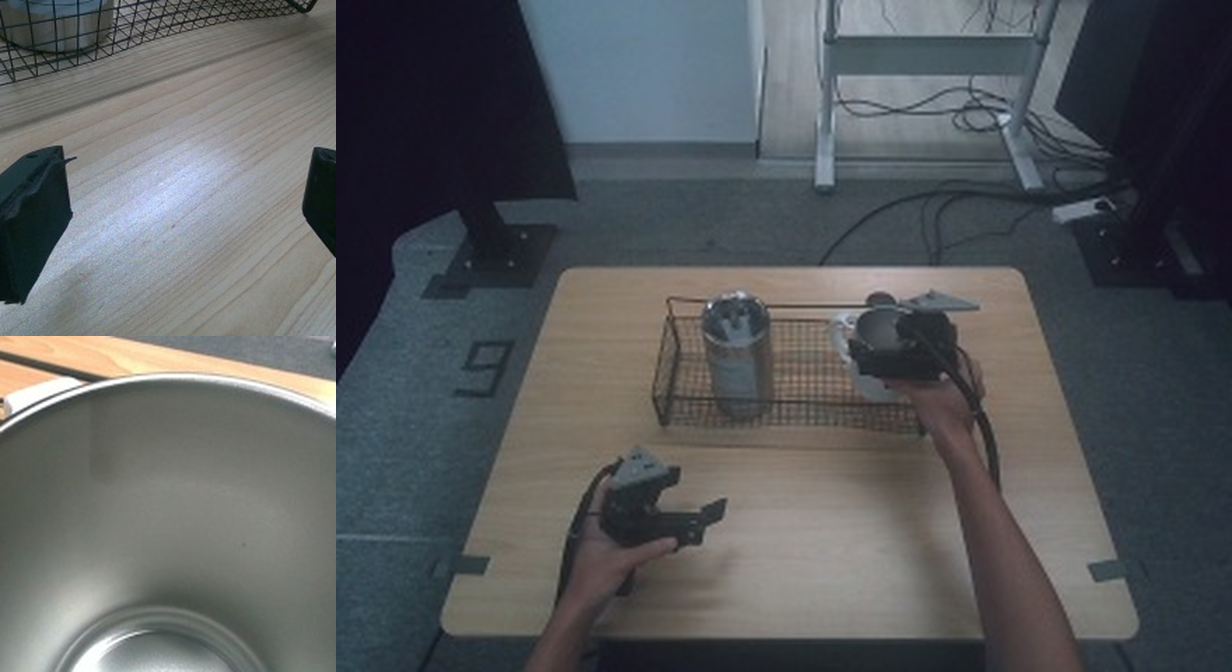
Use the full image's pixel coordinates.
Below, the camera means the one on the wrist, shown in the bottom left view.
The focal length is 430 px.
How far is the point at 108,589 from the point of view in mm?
122

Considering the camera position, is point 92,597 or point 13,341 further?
point 13,341

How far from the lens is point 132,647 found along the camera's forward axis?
0.417 ft

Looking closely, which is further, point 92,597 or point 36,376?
point 36,376

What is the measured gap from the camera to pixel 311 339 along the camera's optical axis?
64.04 inches

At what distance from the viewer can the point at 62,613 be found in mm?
112

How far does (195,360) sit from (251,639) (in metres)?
0.303

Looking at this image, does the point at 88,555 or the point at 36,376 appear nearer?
the point at 88,555

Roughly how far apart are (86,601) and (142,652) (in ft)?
0.076

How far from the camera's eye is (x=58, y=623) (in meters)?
0.111

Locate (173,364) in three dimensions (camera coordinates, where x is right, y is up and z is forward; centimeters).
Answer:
(0.4, 12.1, 37.4)

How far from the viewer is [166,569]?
12.2 centimetres

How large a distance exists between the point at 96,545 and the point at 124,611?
0.028 m

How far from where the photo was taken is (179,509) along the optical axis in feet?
0.363

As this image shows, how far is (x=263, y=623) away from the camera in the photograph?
11.6 centimetres

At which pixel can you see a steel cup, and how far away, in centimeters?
[205, 571], 12.0 centimeters

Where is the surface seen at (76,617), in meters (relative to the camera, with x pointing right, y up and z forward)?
(-0.025, -0.031, 0.118)
